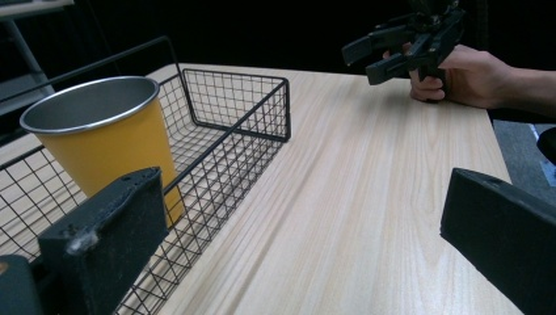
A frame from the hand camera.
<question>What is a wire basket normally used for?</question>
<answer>Holding and storing things</answer>
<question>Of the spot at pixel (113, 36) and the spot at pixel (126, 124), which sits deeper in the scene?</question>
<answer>The spot at pixel (113, 36).</answer>
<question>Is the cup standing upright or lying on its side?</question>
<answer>The cup is standing upright.</answer>
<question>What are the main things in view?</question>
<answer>A yellow cup, a black wire basket, a wooden table, a hand and black grippers</answer>
